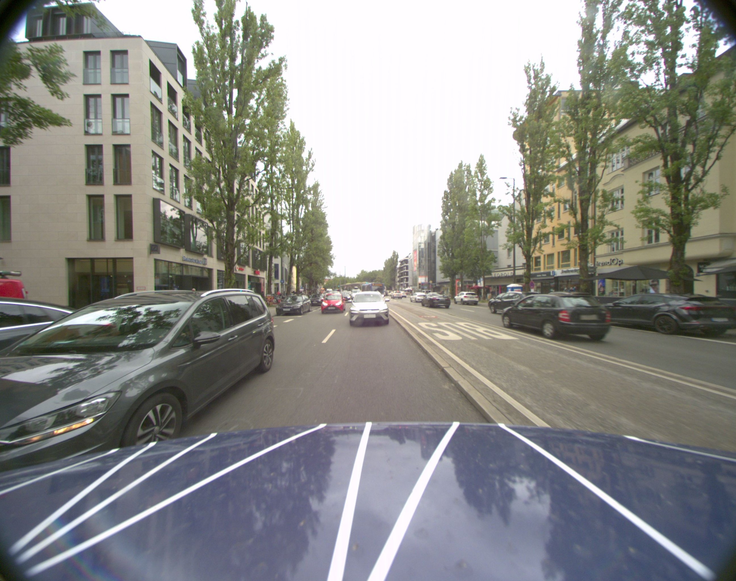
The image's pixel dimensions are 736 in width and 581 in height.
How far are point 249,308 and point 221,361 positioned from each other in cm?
156

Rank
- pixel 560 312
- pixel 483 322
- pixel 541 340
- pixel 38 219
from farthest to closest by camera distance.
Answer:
pixel 38 219 > pixel 483 322 > pixel 541 340 > pixel 560 312

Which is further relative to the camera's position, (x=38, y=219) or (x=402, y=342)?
(x=38, y=219)

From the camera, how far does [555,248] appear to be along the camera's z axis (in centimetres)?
3137

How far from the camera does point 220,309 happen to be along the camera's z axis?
3.90 metres

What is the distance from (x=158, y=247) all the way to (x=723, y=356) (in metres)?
26.8

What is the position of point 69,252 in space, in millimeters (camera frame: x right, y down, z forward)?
(-20501, -2832, 17699)

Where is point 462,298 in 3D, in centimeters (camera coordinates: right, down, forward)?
(1119, 57, 3117)

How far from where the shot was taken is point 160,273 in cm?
2012

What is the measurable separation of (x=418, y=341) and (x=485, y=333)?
9.61 ft

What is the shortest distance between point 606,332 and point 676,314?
5327mm

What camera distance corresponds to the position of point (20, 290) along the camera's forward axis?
26.0 feet

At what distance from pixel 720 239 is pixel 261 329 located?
26.3 meters

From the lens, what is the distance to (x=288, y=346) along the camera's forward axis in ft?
26.6

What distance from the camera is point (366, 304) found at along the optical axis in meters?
12.4

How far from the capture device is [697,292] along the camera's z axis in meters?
17.7

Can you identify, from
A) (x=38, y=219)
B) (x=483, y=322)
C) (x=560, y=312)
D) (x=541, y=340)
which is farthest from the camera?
(x=38, y=219)

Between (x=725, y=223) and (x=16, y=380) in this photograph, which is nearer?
(x=16, y=380)

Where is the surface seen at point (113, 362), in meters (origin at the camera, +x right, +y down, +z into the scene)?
(-2.56, 0.69, 2.58)

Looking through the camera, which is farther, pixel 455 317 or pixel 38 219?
pixel 38 219

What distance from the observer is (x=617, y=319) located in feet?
21.7

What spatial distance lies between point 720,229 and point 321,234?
33.6m

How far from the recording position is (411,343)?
7.92 metres
